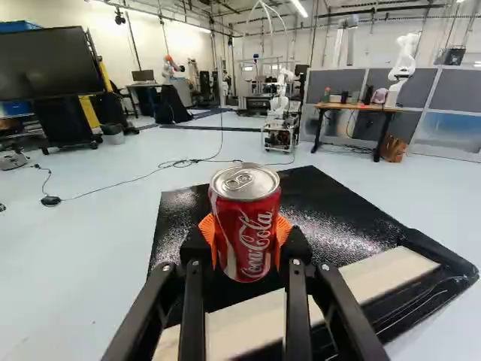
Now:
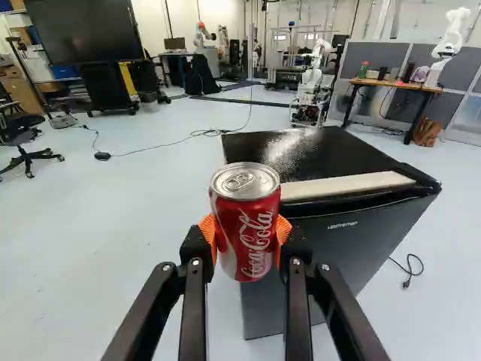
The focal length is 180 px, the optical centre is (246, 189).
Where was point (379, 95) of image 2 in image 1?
[344, 117]
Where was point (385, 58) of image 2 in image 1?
[345, 83]
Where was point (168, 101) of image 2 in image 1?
[136, 132]
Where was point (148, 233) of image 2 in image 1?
[95, 304]
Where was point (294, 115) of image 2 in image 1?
[266, 140]
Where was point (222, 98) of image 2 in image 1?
[194, 126]
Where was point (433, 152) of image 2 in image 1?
[402, 167]
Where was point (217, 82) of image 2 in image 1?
[189, 110]
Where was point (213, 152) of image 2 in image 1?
[184, 184]
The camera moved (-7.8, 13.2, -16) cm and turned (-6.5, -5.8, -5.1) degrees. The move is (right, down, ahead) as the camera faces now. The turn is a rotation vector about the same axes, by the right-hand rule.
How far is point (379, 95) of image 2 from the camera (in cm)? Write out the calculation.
Same point in image 1: (344, 117)
Lens distortion: small
Corrected for the turn = (344, 117) rotated by (6.5, 5.8, 5.1) degrees = (383, 97)
Shift in x = 383 − 379 = 4 px, too small to triangulate
Depth by eye ≈ 292.6 cm
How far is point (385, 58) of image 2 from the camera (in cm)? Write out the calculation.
Same point in image 1: (345, 83)
Lens distortion: small
Corrected for the turn = (345, 83) rotated by (6.5, 5.8, 5.1) degrees = (391, 56)
Shift in x = 391 − 385 = 6 px, too small to triangulate
Depth by eye ≈ 254.2 cm
